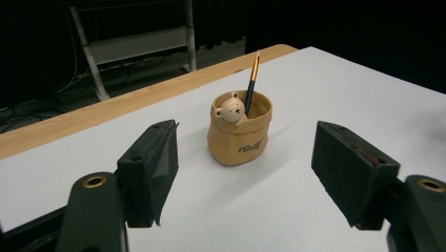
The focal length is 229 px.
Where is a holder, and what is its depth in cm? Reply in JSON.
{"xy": [239, 136], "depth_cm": 27.9}
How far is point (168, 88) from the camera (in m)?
0.500
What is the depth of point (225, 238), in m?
0.238
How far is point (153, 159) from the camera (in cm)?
7.5
